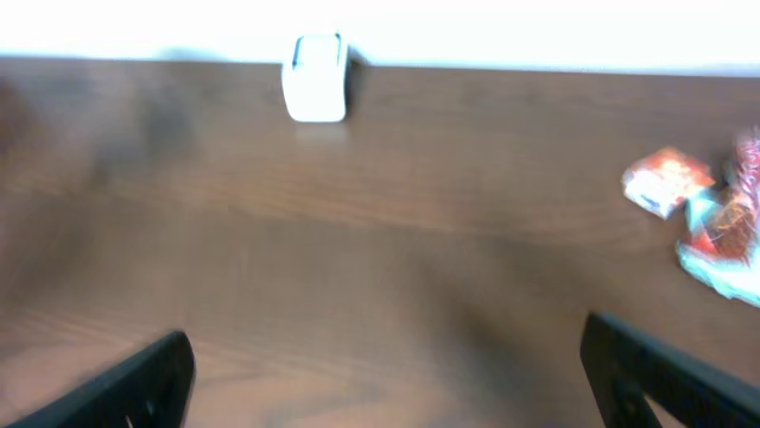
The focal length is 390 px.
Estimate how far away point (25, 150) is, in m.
0.600
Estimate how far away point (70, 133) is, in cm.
61.7
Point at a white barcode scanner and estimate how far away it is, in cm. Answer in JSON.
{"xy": [315, 69], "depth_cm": 55.1}
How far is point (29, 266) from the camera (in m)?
0.460
